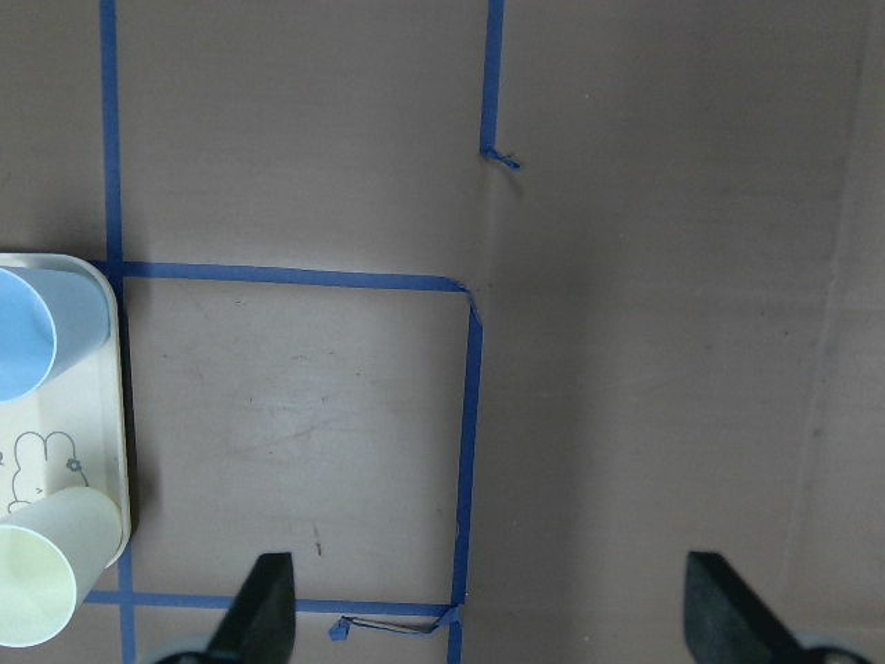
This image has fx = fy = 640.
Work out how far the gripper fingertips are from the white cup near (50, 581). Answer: Around 405 mm.
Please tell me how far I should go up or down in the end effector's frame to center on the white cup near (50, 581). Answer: Down 140 mm.
